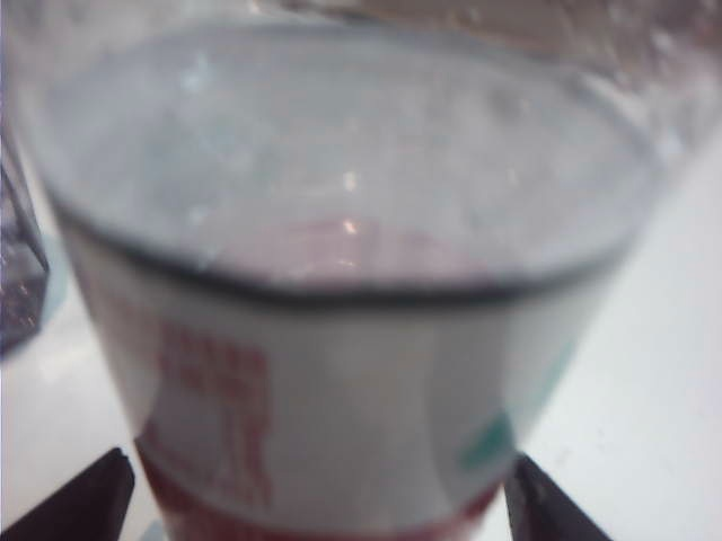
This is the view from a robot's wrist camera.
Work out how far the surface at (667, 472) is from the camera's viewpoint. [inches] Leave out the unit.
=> 6
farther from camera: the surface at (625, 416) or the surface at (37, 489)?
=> surface at (625, 416)
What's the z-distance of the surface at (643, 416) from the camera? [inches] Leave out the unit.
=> 7
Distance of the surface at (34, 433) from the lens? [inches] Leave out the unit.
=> 6
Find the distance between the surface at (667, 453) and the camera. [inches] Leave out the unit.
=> 7
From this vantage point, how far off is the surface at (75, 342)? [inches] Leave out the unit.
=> 7
